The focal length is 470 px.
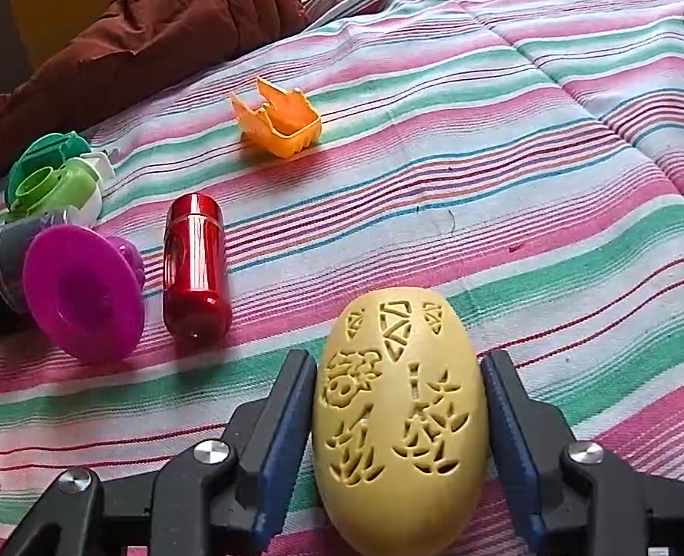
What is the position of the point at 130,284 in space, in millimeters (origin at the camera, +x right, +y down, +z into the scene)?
(-73, 3, 150)

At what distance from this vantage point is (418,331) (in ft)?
0.378

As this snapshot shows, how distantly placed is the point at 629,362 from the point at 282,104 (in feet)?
0.655

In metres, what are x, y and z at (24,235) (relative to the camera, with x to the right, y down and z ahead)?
(-0.147, -0.016, 0.180)

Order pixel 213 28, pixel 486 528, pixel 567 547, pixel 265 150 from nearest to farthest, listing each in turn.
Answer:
pixel 567 547 < pixel 486 528 < pixel 265 150 < pixel 213 28

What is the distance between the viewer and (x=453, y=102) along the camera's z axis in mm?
236

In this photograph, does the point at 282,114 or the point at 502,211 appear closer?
the point at 502,211

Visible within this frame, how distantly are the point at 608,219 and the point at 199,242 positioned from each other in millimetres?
153

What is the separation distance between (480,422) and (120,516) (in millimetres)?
78

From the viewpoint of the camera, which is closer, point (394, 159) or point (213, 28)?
point (394, 159)

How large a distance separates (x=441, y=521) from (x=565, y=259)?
0.101m

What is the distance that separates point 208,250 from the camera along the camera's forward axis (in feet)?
0.558

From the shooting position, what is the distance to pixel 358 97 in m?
0.269

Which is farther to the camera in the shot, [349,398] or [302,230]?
[302,230]

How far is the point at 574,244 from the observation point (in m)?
0.151

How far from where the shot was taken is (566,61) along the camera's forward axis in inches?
9.62

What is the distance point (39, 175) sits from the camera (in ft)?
0.768

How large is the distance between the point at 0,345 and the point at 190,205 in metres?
0.134

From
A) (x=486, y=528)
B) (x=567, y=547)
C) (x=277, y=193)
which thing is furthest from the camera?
(x=277, y=193)

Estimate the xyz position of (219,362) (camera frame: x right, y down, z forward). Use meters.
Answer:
(-0.043, 0.030, 0.160)

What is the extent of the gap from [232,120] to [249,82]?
0.174 feet

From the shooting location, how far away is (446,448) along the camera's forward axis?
95mm

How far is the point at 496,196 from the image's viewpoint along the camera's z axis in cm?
18.1
